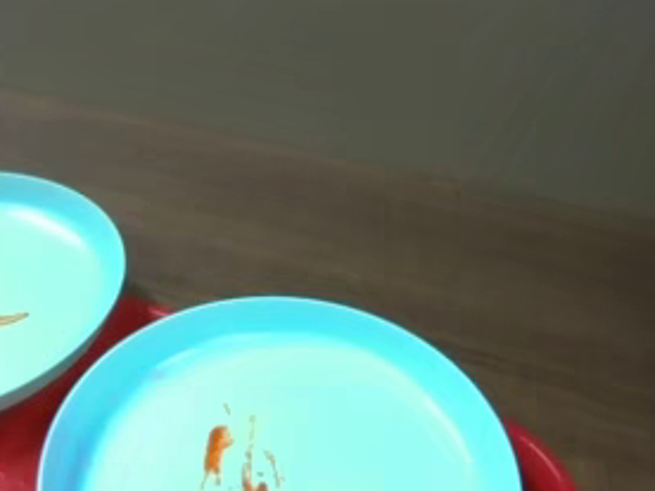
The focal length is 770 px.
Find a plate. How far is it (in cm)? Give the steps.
Pixel: (278, 454)
Opposite edges: (46, 445), (509, 445)
Apparent size = 509 − 46 = 463 px
True size ≈ 18.6 cm
Distance from the camera = focal length × true size ÷ apparent size = 770 × 18.6 ÷ 463 = 30.9 cm
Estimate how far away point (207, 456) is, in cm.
31.5
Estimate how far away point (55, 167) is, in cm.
56.9
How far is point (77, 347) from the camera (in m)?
0.342
